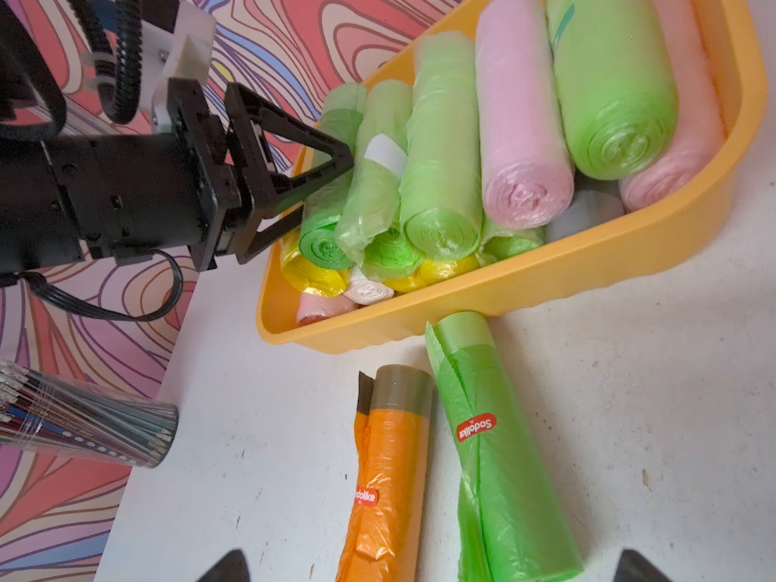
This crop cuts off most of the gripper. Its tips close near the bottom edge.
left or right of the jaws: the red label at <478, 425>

right

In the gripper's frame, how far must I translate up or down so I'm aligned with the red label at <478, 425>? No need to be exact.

down by 44 mm

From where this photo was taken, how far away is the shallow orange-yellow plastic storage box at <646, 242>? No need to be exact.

176 mm

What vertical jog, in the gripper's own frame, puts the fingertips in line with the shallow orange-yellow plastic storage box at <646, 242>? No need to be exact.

up by 49 mm

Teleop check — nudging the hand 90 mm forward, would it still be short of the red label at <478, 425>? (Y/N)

Y

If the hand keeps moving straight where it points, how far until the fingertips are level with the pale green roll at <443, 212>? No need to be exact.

166 mm

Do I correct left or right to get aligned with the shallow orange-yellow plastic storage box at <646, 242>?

right

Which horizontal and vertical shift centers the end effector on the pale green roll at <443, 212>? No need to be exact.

right by 6 mm / up by 53 mm

